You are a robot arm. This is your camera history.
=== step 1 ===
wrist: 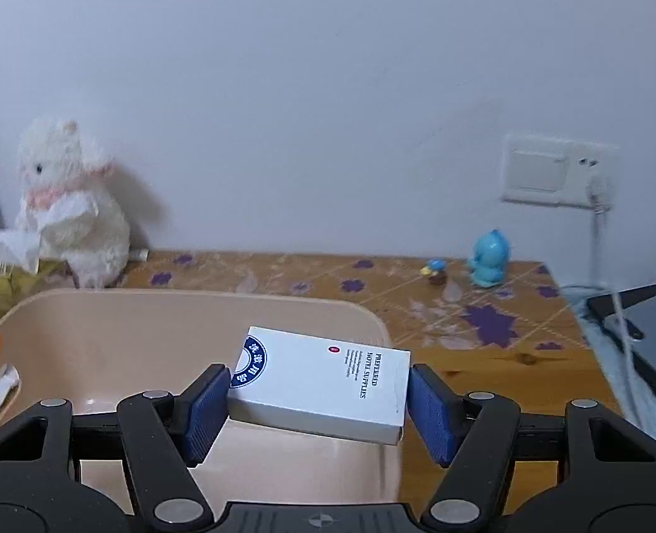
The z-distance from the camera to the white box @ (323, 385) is 131mm.
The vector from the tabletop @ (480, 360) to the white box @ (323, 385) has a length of 350mm.
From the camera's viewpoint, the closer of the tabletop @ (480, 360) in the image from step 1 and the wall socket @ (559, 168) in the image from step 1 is the tabletop.
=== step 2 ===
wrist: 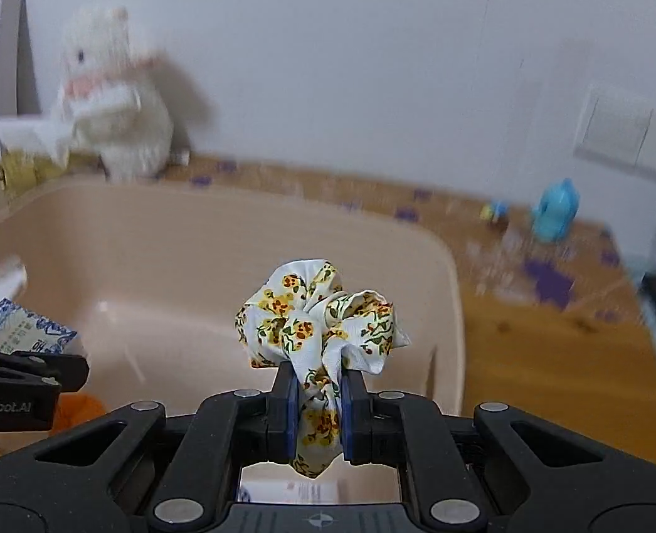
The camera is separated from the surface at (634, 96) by 441mm.
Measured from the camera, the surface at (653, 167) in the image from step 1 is 541mm away.
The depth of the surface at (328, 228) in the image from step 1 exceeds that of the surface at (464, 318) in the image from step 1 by 123mm.
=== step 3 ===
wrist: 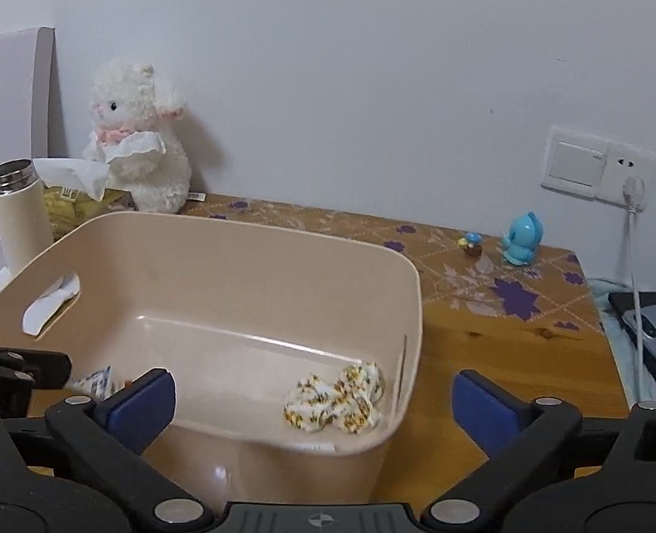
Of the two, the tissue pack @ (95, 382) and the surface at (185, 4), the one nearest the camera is the tissue pack @ (95, 382).
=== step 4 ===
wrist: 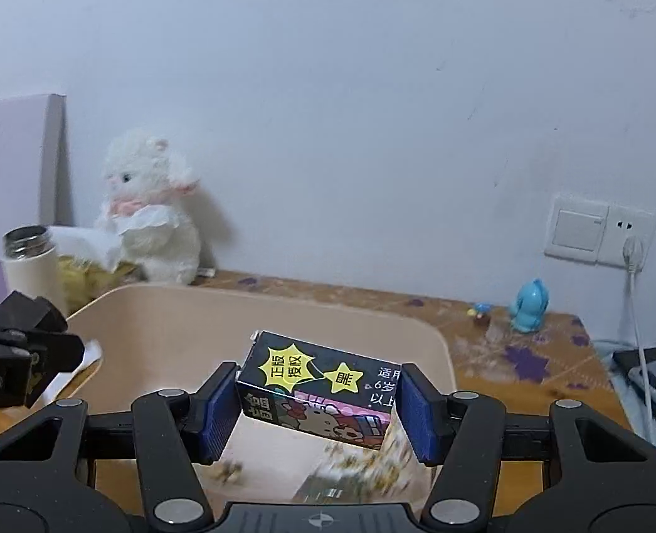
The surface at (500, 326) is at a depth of 605mm.
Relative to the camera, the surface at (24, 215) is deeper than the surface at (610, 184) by 97mm.
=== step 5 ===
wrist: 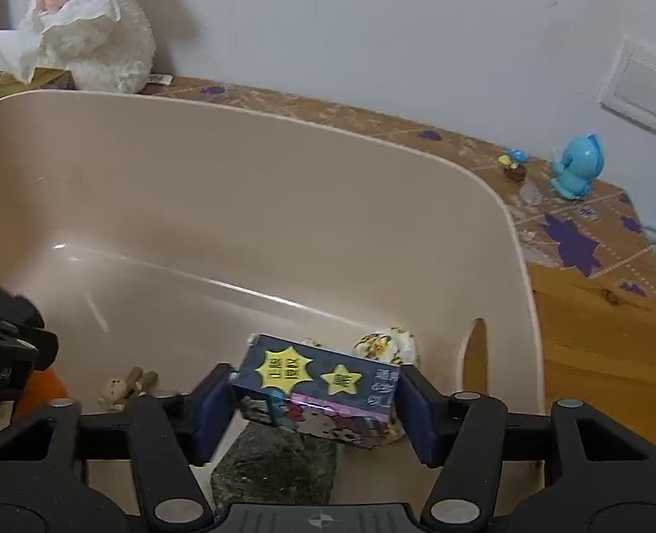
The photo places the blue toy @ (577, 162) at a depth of 412mm.
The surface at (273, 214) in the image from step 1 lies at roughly 624mm from the camera.
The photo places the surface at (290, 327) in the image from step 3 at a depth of 420mm.
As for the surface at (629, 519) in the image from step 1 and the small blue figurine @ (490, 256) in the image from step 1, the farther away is the small blue figurine @ (490, 256) in the image from step 1.
